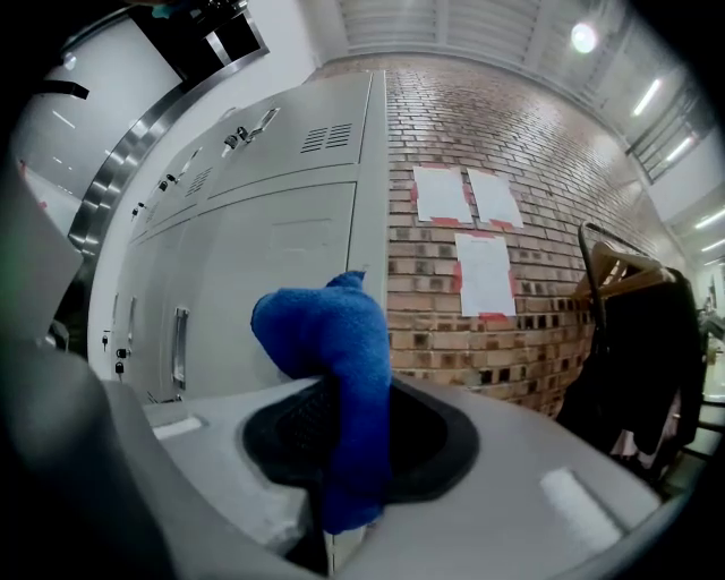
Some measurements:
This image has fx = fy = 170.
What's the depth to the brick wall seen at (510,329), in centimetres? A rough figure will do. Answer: About 47 cm from the camera.
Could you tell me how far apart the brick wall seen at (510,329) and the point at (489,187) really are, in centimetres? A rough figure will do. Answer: Around 61 cm, point to point.
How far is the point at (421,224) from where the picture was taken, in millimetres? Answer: Roughly 592 mm.
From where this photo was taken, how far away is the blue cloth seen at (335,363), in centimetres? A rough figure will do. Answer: Approximately 9 cm.
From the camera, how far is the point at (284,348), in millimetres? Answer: 106 mm.
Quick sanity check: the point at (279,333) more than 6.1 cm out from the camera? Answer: yes
